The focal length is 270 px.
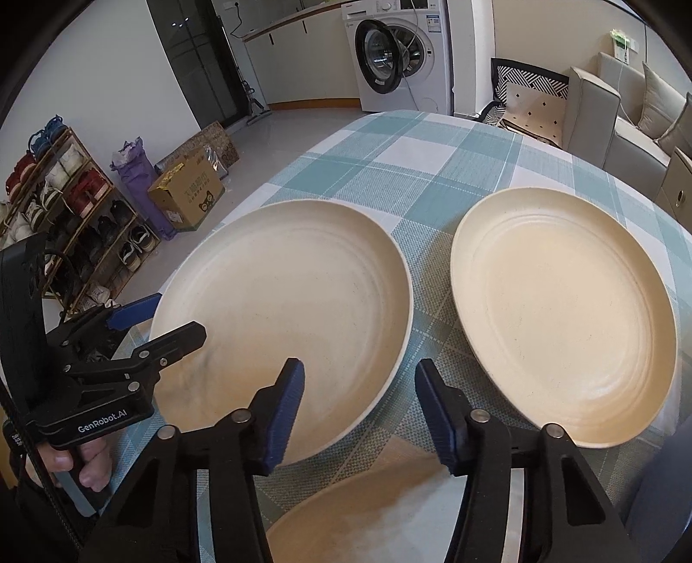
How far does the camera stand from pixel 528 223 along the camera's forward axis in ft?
0.563

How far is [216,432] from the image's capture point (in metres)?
0.065

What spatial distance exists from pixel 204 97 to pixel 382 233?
2498 mm

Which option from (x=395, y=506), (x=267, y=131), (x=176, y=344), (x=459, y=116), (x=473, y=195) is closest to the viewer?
(x=395, y=506)

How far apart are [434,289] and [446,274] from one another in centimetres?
1.6

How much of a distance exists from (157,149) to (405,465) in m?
1.778

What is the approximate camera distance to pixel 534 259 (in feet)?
0.524

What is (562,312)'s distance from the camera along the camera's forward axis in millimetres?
137

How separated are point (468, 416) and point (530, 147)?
1.168 ft

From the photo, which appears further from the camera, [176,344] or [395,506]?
[176,344]

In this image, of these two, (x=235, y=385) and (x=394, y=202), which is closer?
(x=235, y=385)

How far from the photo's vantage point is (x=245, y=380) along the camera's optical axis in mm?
154

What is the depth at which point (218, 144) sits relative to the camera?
1.256 metres

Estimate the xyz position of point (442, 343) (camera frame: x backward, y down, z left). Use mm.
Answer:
(-149, 25, -49)

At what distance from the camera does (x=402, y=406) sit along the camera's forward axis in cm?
13.4

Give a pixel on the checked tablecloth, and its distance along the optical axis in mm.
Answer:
(389, 165), 257 mm

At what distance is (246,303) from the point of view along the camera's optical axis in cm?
18.5

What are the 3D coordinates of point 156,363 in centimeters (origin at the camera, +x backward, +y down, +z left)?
(-11.6, 3.6, 11.5)
